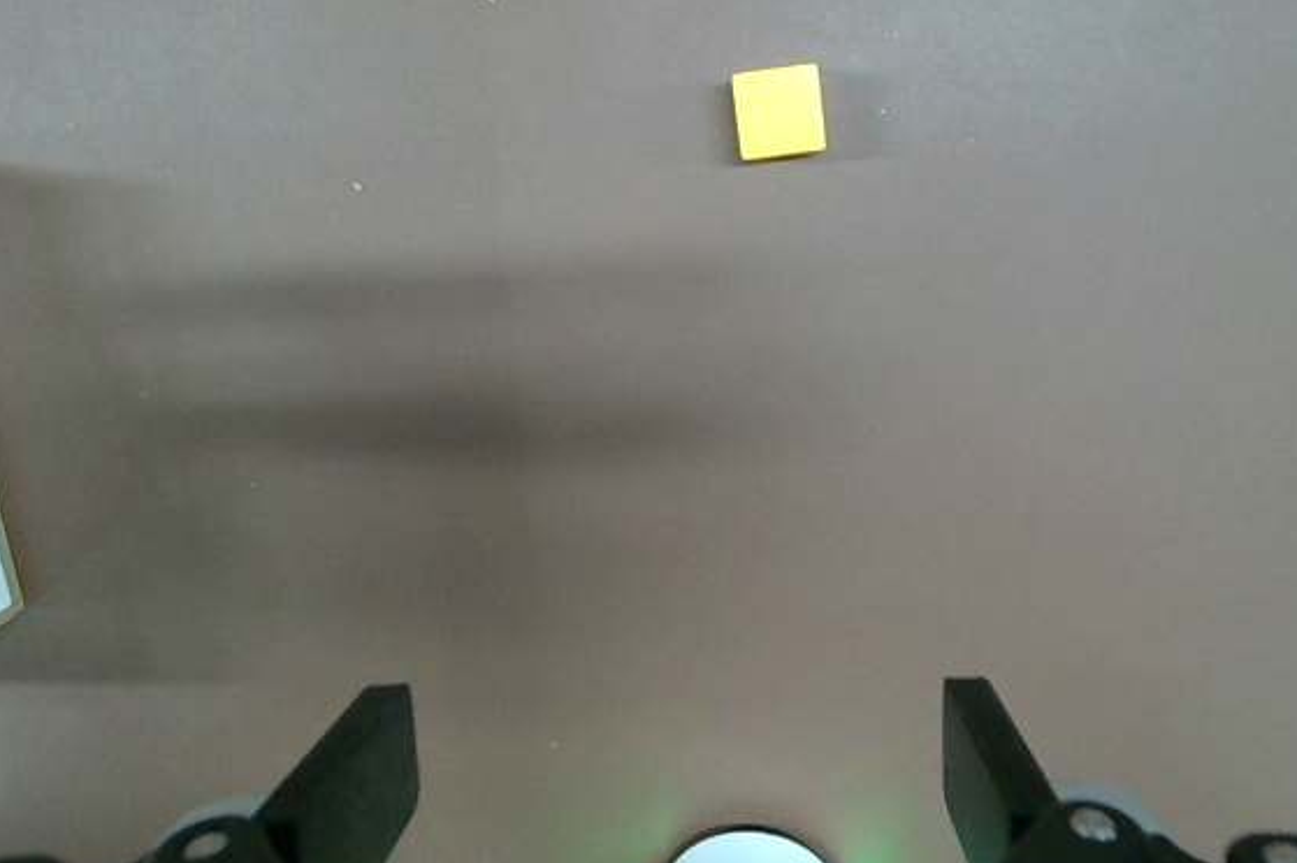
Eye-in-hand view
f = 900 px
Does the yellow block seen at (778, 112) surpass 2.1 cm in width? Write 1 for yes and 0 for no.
1
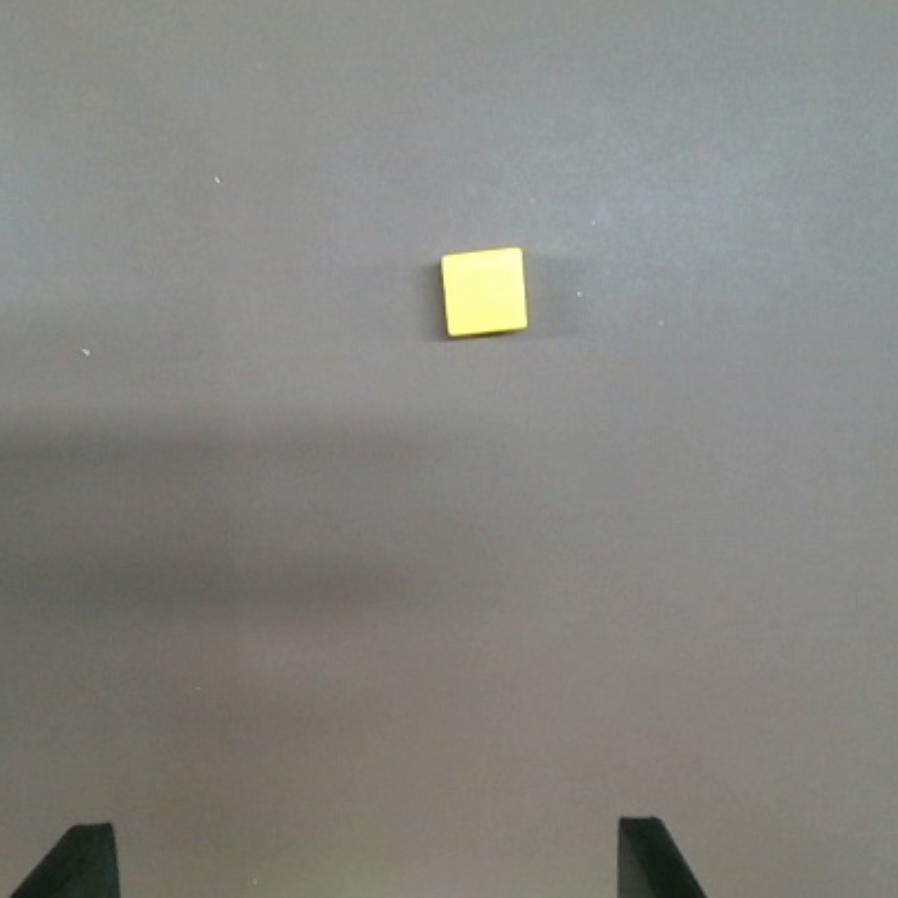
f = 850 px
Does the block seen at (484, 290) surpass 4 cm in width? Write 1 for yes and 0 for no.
1
